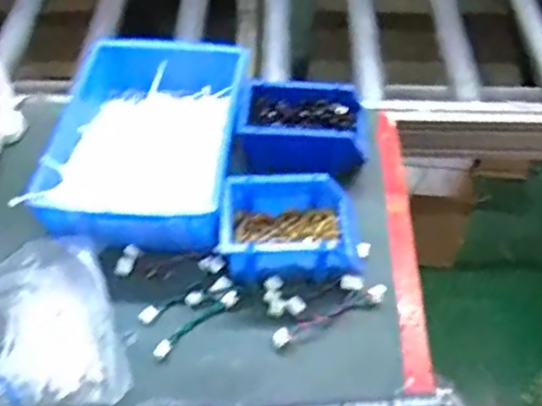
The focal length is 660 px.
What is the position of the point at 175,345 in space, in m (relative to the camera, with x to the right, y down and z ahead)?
(-0.098, 0.146, 0.679)

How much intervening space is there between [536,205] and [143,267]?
4.057ft

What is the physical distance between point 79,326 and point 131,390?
0.316 feet

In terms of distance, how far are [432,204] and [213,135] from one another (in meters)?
0.757

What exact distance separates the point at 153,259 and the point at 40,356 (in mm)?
152

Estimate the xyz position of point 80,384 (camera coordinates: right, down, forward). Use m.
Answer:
(-0.188, 0.180, 0.655)

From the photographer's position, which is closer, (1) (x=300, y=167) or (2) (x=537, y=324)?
(1) (x=300, y=167)

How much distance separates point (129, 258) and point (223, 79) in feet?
0.969

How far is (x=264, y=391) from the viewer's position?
0.659 meters

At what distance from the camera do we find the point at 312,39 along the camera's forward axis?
2.200 meters

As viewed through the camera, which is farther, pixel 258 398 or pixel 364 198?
pixel 364 198

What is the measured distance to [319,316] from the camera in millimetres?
697

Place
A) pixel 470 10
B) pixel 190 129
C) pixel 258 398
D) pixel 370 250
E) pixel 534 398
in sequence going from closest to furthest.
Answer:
1. pixel 258 398
2. pixel 370 250
3. pixel 190 129
4. pixel 534 398
5. pixel 470 10

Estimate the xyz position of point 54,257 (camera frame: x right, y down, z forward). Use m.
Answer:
(-0.225, 0.057, 0.686)

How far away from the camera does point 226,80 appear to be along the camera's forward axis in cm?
89.0

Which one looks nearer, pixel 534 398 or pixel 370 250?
pixel 370 250

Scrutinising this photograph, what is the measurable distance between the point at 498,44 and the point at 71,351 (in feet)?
5.839

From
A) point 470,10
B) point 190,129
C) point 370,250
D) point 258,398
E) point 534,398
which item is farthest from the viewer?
point 470,10

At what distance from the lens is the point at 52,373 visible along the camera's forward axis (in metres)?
0.666

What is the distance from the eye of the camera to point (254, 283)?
27.97 inches

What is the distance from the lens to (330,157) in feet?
2.596

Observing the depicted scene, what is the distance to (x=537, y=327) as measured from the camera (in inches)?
62.02

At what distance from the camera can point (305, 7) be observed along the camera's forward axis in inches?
84.14
